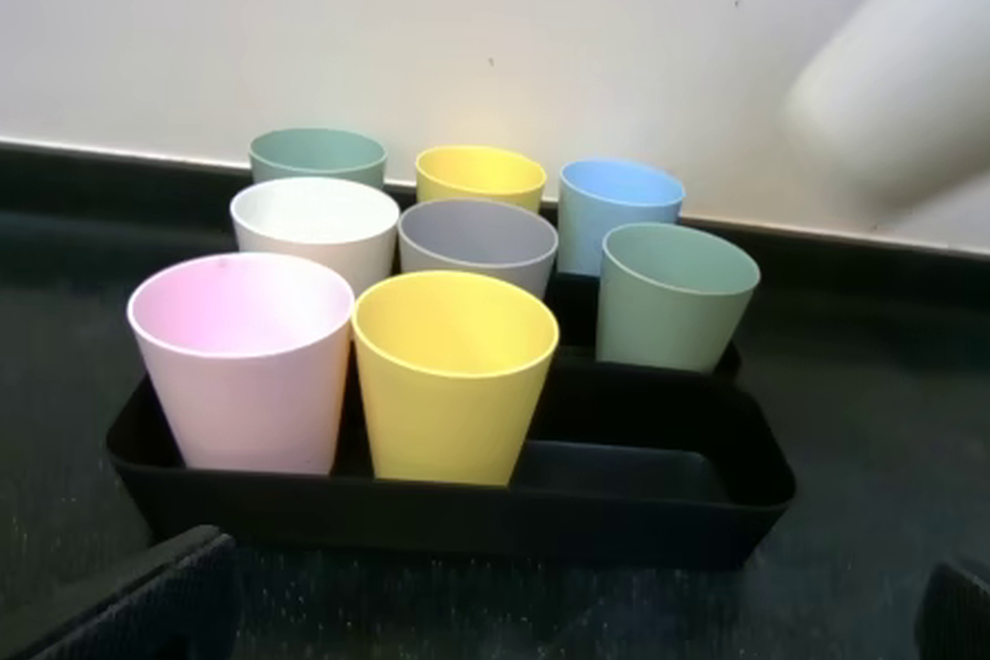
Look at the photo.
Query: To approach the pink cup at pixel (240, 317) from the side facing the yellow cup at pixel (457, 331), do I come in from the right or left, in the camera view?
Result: right
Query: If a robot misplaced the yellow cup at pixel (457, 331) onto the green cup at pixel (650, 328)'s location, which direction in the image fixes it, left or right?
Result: left
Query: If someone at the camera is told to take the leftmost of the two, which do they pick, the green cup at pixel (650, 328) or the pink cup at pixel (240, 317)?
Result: the pink cup
